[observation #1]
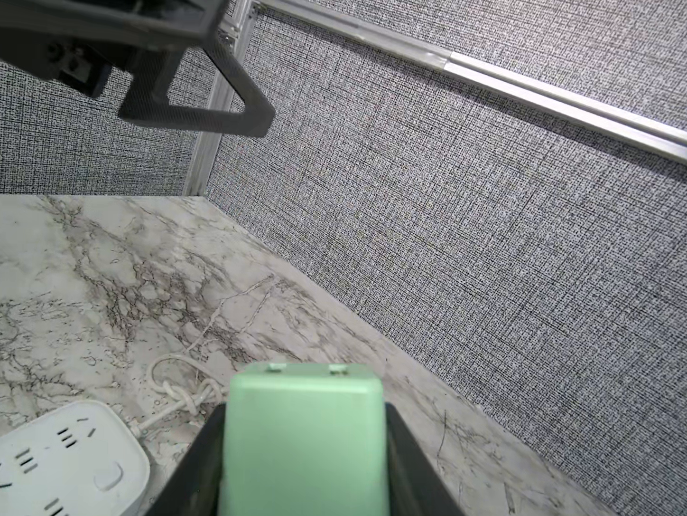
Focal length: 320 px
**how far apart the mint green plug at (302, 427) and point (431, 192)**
0.584 metres.

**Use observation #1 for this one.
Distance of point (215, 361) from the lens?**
0.405 metres.

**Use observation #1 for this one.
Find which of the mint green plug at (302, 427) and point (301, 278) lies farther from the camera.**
Point (301, 278).

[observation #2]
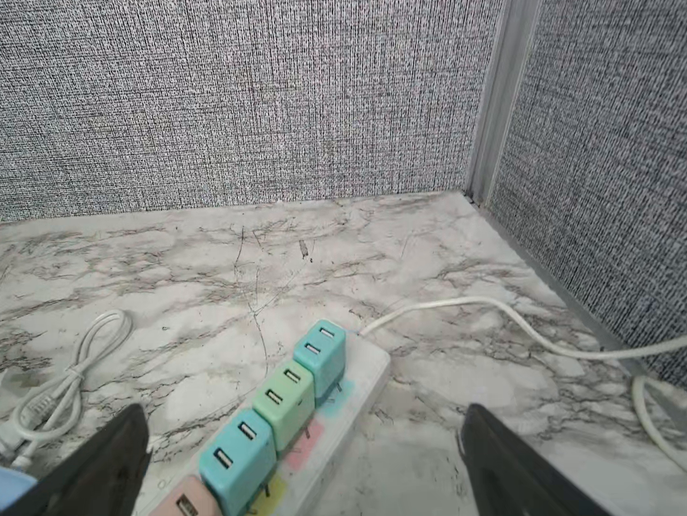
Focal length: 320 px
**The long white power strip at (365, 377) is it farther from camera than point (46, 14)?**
No.

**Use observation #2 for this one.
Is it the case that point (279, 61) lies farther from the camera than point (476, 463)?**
Yes.

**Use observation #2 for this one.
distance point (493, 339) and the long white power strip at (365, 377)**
0.158 metres.

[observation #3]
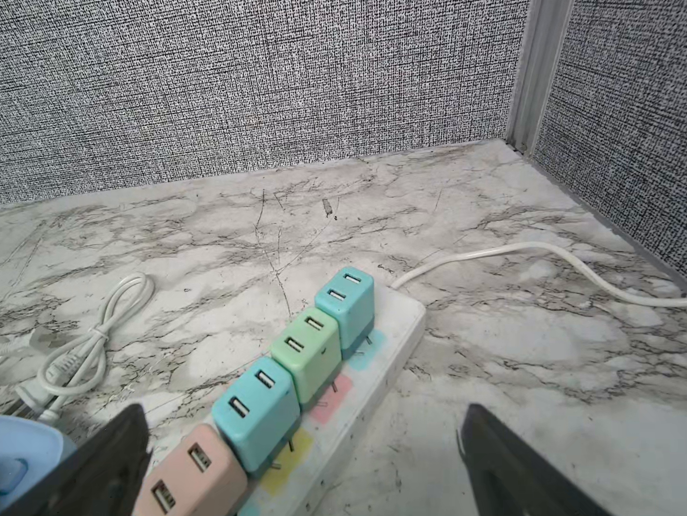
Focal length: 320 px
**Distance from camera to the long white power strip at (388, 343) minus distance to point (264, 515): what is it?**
0.075 metres.

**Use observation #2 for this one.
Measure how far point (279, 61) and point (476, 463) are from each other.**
0.552 metres.

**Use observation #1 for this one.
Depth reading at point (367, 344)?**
0.603 metres.

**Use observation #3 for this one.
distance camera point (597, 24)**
0.433 metres.

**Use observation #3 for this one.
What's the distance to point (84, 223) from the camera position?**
0.479 metres.

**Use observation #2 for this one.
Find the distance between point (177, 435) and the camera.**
0.261 metres.

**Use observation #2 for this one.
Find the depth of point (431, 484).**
0.243 metres.

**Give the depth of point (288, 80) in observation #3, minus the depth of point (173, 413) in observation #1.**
0.199 metres.

